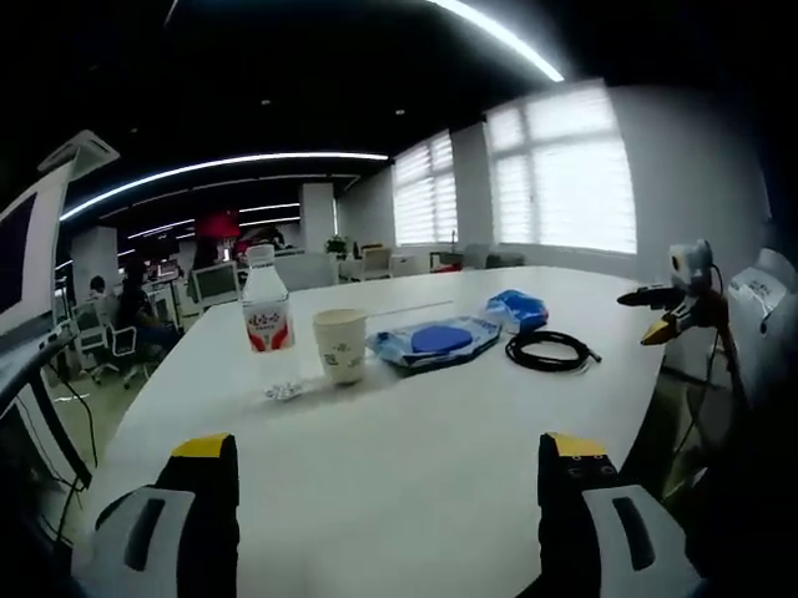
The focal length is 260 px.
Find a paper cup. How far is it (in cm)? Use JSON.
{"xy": [339, 329], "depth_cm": 29.5}
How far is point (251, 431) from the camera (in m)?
0.227
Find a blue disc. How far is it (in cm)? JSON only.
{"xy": [437, 339], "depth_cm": 41.6}
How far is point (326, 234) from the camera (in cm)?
579.6
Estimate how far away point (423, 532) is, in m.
0.126
